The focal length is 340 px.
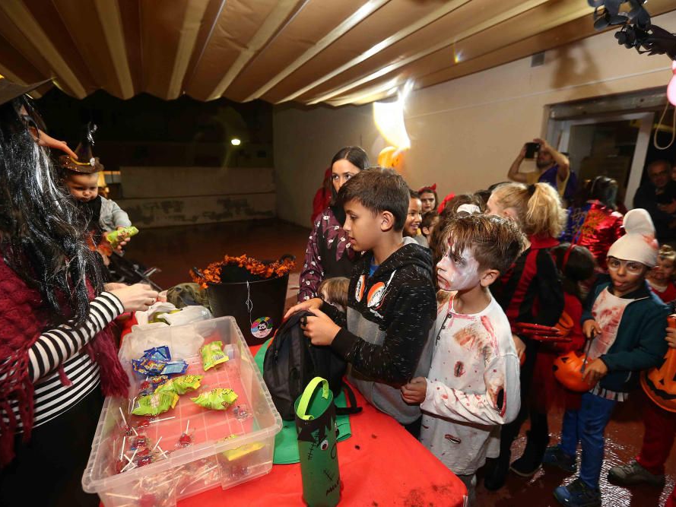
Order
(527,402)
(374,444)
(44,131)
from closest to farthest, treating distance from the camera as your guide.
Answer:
(374,444), (44,131), (527,402)

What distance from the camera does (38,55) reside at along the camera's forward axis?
13.6 ft

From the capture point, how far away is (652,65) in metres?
2.91

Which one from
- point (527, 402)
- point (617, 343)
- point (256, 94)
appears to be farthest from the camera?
point (256, 94)

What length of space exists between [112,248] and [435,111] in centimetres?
474

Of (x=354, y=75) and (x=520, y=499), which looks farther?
(x=354, y=75)

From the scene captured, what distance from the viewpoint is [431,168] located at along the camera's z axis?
213 inches

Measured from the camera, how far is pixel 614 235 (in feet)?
7.90

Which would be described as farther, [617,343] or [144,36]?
[144,36]

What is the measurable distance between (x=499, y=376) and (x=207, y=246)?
7.72m

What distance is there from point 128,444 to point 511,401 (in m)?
1.26

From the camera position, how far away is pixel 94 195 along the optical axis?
2.51m

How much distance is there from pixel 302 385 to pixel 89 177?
7.46 feet

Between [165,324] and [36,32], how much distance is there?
3.92m

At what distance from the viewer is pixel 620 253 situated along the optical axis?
1656mm

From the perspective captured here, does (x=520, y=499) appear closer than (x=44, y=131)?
No

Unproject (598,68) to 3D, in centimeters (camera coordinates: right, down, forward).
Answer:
(253, -179, 328)

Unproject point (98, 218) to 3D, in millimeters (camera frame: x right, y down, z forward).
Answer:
(-2000, -292, 2871)

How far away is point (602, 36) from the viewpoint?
322 centimetres

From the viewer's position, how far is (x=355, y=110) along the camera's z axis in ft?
24.8

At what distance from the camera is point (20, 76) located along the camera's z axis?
187 inches

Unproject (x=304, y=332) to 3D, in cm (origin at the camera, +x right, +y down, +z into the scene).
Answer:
(-12, 28, 120)

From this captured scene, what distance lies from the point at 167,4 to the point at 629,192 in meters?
4.71
